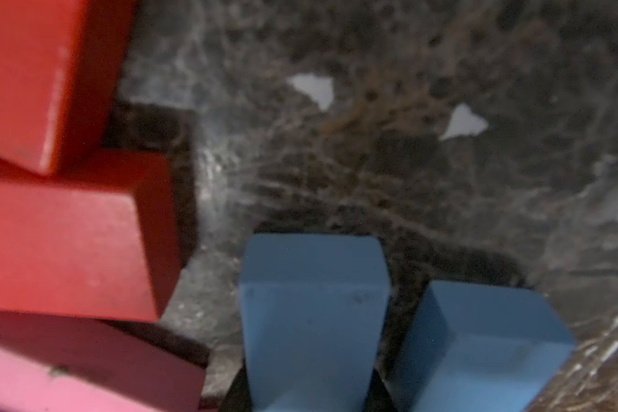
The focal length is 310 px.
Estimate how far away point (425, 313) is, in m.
0.075
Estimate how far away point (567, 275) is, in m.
0.076
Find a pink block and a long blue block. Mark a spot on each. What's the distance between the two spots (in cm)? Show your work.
Pink block: pixel (59, 372), depth ≈ 7.1 cm
Long blue block: pixel (315, 283), depth ≈ 5.9 cm
Offset across the image ≈ 6.2 cm
Depth offset = 7.1 − 5.9 = 1.2 cm
Total distance = √(offset across the image² + depth offset²) = √(6.2² + 1.2²) = 6.3 cm
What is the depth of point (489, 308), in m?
0.069
